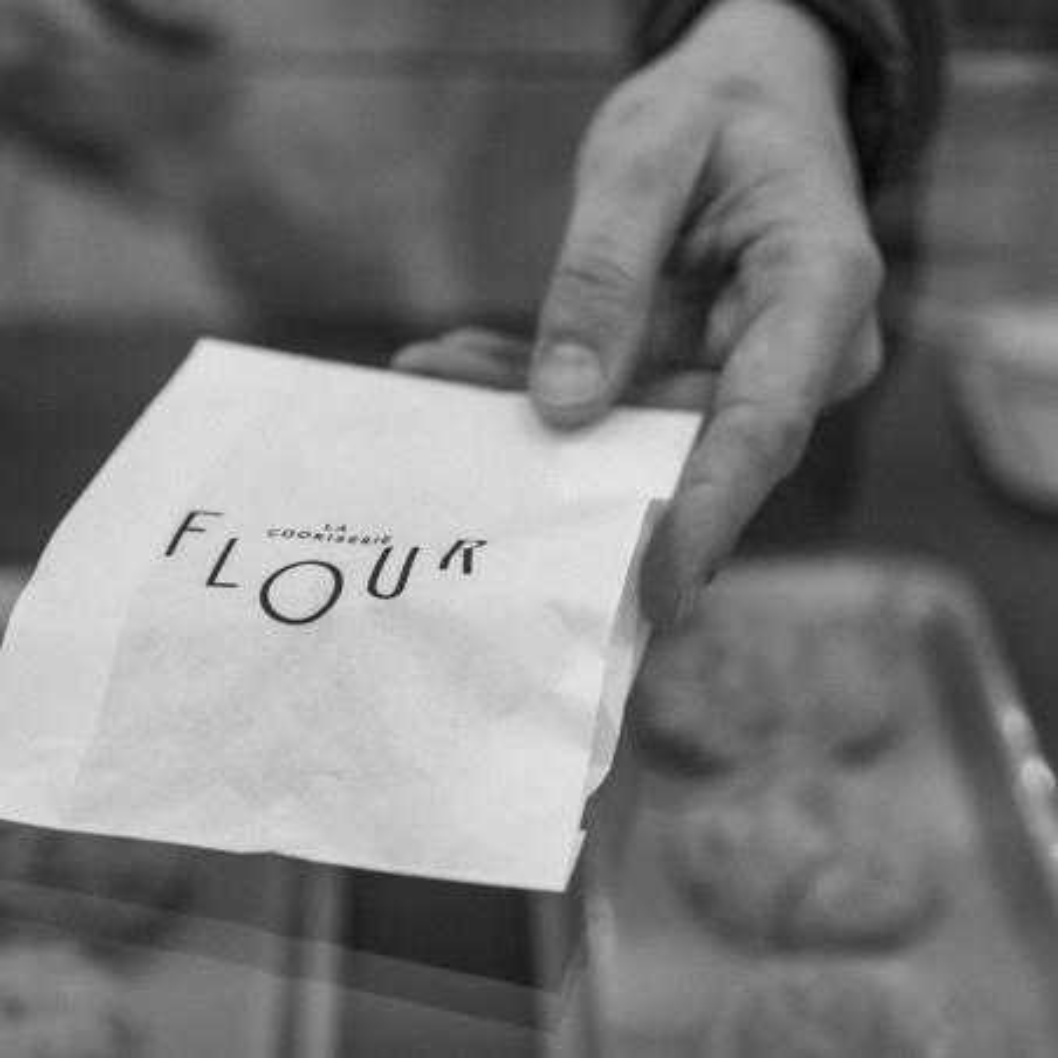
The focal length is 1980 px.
Operator: Depth of the baked good at (x=808, y=869) from the viewer? Roughly is fine. Use a full sentence.
Robot: The baked good at (x=808, y=869) sits 700 mm from the camera.
Operator: Okay, and how long is the baked good at (x=808, y=869)? Roughly is fine. Use a full sentence.
Robot: From one end to the other, the baked good at (x=808, y=869) is roughly 95 mm.
